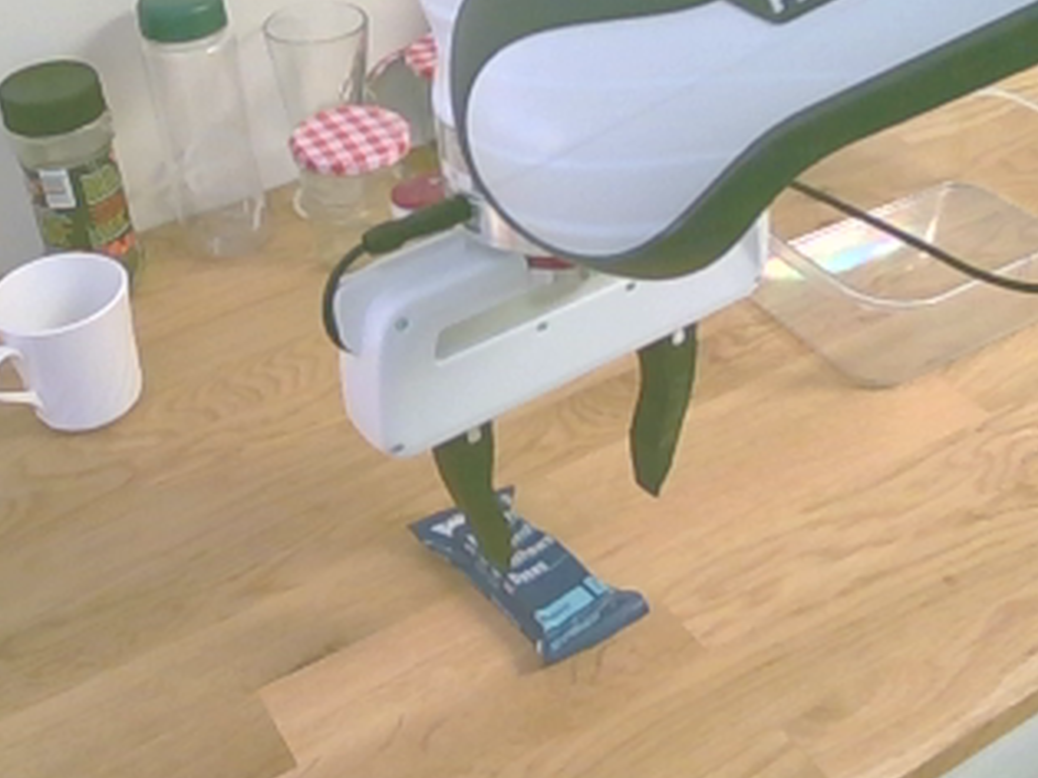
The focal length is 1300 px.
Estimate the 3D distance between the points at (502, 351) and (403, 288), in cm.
5.6
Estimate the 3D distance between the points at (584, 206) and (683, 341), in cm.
25.6
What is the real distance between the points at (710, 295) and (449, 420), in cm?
13.5
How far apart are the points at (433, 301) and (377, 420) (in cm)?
5.3
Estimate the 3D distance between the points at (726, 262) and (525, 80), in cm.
25.4
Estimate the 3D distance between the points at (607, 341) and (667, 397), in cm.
6.4
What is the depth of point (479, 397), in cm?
52.6
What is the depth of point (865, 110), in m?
0.304
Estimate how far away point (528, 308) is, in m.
0.523
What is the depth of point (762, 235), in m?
0.568
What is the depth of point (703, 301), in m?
0.572
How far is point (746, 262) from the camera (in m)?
0.575
